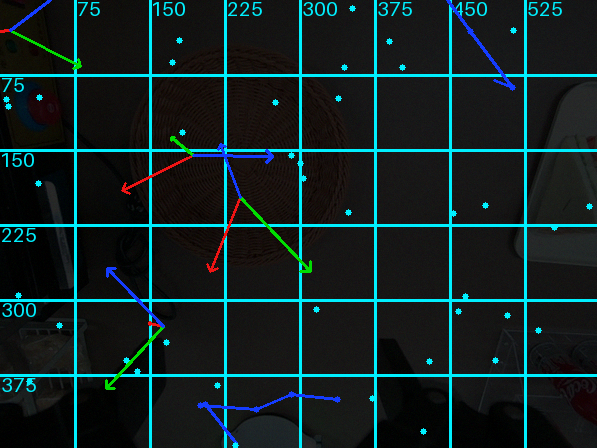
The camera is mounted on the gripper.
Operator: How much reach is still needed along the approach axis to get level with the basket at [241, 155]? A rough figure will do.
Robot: 0.36 m
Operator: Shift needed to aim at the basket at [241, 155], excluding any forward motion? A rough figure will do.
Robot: left by 0.07 m, up by 0.10 m
